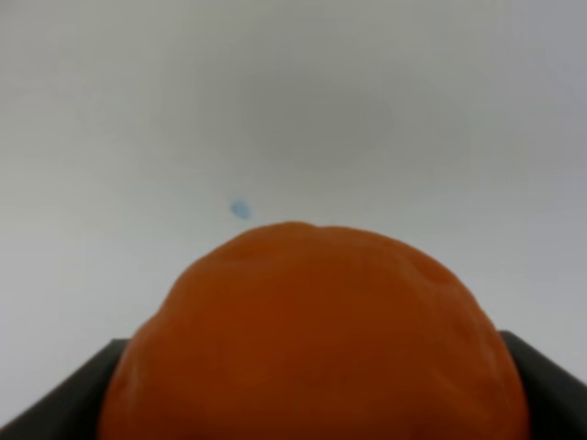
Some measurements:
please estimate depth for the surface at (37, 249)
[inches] 8.0 inches
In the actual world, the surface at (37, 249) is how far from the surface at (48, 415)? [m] 0.122 metres
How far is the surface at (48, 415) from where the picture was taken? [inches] 3.7 inches
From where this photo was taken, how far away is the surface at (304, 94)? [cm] 18.6 centimetres
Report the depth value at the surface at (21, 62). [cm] 17.8 centimetres
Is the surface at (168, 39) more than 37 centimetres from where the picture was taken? no
